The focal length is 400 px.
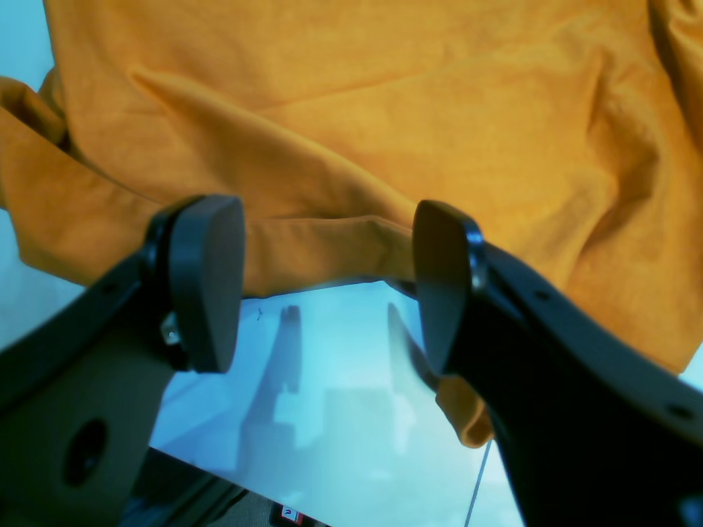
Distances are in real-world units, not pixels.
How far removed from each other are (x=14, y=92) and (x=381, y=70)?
0.227 m

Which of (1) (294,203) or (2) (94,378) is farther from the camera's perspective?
(1) (294,203)

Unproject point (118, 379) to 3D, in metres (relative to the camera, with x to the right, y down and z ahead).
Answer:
(-0.043, 0.021, 0.071)

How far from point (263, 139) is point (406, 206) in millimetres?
91

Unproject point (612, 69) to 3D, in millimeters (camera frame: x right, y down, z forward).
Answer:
(136, -101, 218)

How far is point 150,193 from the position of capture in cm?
24.3

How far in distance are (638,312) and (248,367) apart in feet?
0.685

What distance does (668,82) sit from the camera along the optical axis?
8.44 inches

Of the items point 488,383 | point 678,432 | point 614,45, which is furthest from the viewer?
point 614,45

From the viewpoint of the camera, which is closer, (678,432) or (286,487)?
(678,432)

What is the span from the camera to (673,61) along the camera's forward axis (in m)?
0.215

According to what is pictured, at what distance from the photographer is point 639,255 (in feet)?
0.688

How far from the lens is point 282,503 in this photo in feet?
0.754

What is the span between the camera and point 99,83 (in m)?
0.258

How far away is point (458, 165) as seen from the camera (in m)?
0.223

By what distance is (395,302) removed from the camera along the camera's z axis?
22.6 cm

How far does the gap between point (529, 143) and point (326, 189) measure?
4.35 inches

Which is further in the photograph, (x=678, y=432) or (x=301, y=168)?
(x=301, y=168)

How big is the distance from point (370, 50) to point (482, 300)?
8.01 inches

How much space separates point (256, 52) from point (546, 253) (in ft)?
0.674

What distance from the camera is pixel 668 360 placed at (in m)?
0.204

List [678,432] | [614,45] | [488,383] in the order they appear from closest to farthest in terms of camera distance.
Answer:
[678,432]
[488,383]
[614,45]

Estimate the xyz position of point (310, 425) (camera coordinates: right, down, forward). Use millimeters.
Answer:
(-24, 93, 229)
